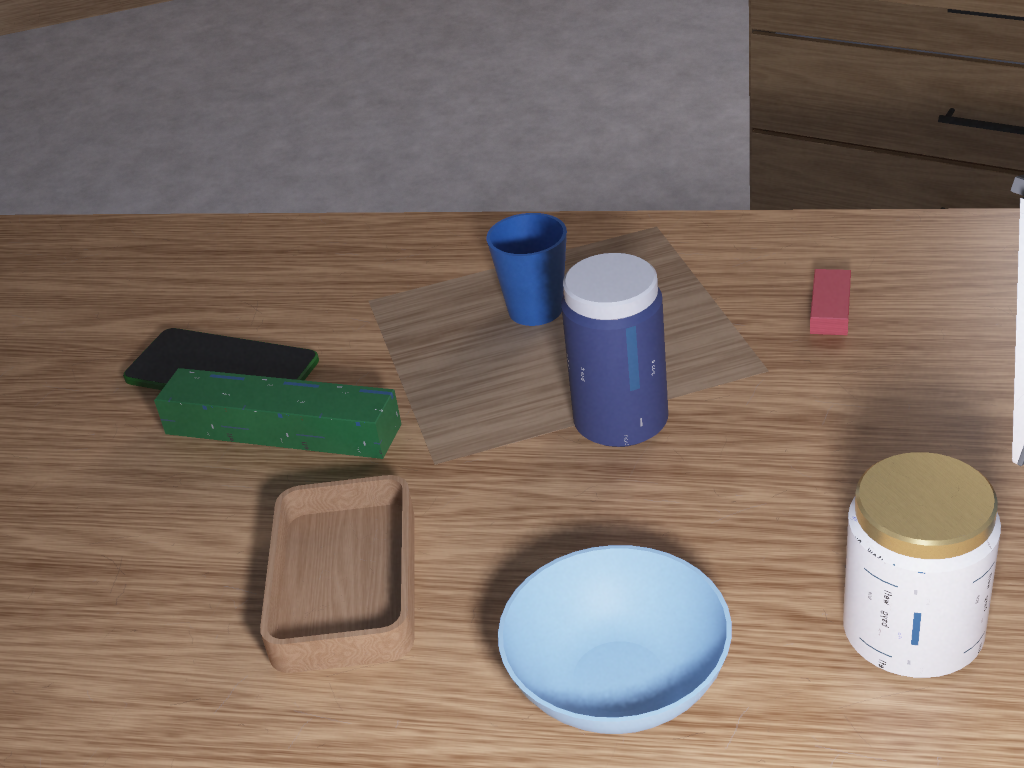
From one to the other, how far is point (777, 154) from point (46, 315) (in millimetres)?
1317

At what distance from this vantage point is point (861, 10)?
2.04 metres

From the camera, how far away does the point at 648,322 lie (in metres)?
1.00

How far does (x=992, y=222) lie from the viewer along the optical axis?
124.9 centimetres

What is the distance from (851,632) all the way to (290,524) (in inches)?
16.10

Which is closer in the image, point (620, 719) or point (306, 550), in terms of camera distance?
point (620, 719)

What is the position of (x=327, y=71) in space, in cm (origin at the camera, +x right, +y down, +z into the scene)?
(-44.8, -75.9, 340.8)

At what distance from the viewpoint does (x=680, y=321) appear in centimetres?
118.2

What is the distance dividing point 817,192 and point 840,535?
1.38 metres

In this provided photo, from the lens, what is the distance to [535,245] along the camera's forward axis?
1.21m

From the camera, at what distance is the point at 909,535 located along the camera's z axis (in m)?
0.80

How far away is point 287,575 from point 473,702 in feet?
0.60

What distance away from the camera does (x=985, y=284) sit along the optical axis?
1.18m

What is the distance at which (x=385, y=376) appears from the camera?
1.17 meters

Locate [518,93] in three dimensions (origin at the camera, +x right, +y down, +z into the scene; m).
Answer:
(0.015, -0.663, 3.202)

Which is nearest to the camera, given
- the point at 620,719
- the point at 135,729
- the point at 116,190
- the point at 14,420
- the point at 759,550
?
the point at 620,719

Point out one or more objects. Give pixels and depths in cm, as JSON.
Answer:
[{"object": "cup", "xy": [532, 272], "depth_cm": 115.8}, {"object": "jar", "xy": [920, 564], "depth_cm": 80.2}]

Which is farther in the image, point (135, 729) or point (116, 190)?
point (116, 190)
